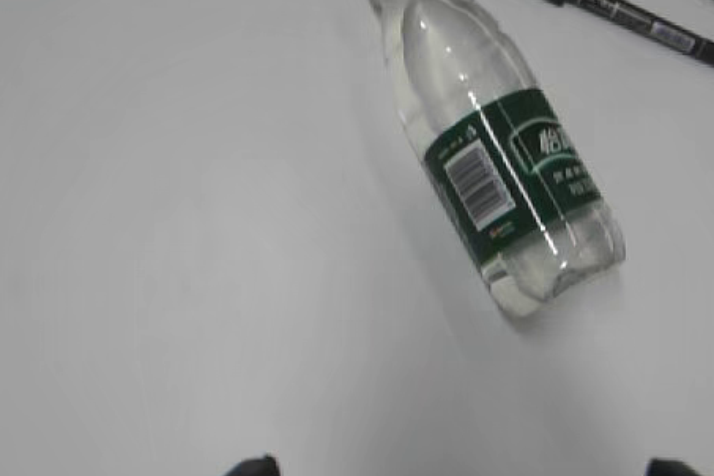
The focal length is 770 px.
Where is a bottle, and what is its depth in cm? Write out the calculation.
Position in the image: (531, 218)
Edges: (416, 150), (536, 85)
Apparent size = √((536 − 416)² + (150 − 85)²) = 136 px
Real size ≈ 5.6 cm
Depth = focal length × real size ÷ apparent size = 770 × 5.6 ÷ 136 = 31.7 cm
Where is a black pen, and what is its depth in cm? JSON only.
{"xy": [651, 27], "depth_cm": 36.7}
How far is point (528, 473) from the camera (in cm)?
34.2
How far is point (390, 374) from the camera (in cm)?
34.2
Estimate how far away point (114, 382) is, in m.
0.33
